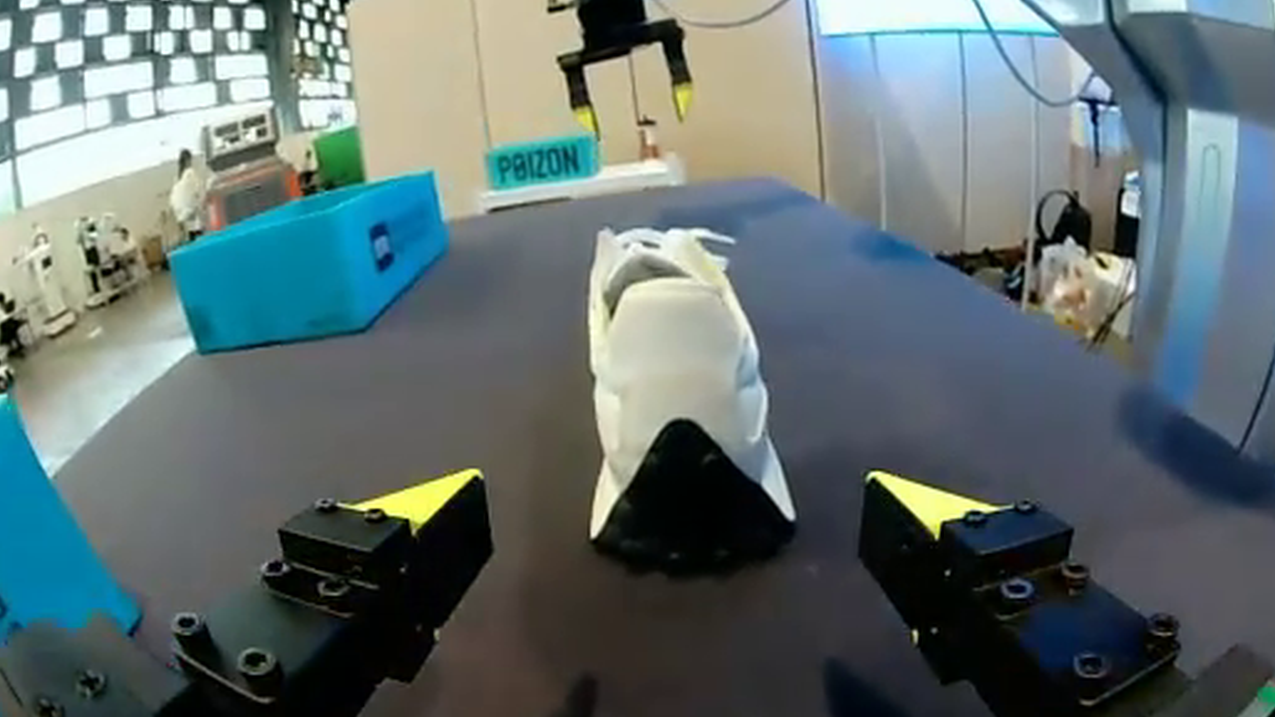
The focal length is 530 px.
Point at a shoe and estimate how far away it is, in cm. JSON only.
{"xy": [690, 494], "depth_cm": 18.5}
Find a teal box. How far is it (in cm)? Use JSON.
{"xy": [311, 269], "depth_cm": 47.1}
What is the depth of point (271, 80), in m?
4.700
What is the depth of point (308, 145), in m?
4.448
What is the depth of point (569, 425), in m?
0.320
